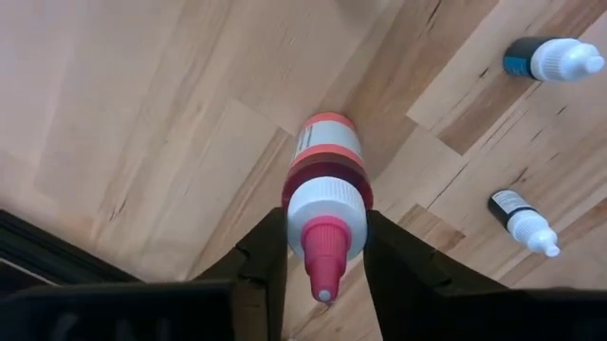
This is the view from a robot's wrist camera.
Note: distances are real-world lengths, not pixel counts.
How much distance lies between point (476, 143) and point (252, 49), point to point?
I get 13.5 cm.
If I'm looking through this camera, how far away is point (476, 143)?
17.4 cm or so.
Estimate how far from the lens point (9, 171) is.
The depth is 20.1 cm.
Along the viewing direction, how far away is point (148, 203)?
20.4 cm or so.
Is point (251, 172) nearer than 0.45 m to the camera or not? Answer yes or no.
yes
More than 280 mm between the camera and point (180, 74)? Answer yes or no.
no
